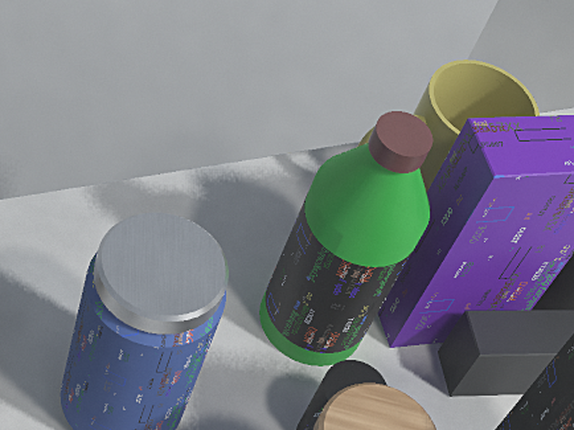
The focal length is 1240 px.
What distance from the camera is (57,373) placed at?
684mm

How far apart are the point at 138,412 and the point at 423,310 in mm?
190

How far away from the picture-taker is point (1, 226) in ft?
2.410

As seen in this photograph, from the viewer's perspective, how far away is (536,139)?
0.650 m

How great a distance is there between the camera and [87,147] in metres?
1.262

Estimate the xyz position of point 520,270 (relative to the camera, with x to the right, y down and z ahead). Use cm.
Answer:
(13.5, 3.2, 71.5)

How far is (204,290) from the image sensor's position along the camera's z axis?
57.7 cm

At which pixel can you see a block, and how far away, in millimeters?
(503, 349), 712 millimeters

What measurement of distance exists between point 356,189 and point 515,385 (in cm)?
19.1

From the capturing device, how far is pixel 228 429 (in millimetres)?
690

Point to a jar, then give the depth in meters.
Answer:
(143,331), 0.574 meters

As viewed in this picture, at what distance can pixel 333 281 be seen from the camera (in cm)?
66.6

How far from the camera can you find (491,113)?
2.671 feet

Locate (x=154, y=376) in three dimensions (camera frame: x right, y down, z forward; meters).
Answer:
(-0.064, 0.078, 0.597)

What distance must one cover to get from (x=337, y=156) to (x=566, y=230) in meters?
0.140
